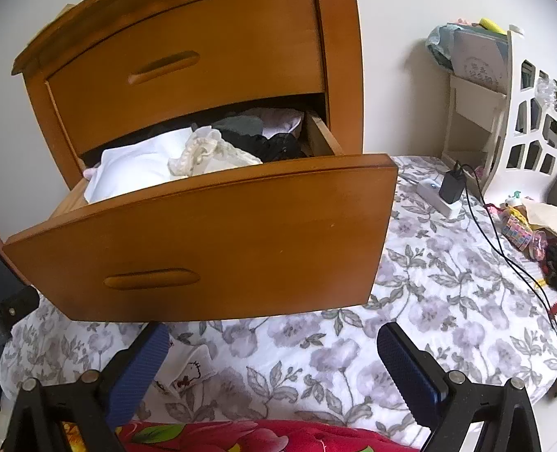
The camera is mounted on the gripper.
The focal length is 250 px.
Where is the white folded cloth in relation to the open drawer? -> The white cloth is in the open drawer.
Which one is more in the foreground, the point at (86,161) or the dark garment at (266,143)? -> dark garment at (266,143)
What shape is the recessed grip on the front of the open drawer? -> A long, narrow rounded slot
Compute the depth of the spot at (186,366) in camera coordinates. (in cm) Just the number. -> 30.5
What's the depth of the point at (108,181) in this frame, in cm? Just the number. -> 21.8
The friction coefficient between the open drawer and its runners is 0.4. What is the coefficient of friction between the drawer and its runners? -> 0.4
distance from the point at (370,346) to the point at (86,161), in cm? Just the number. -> 52.4
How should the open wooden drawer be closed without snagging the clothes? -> Tuck the fabric in, then push gently
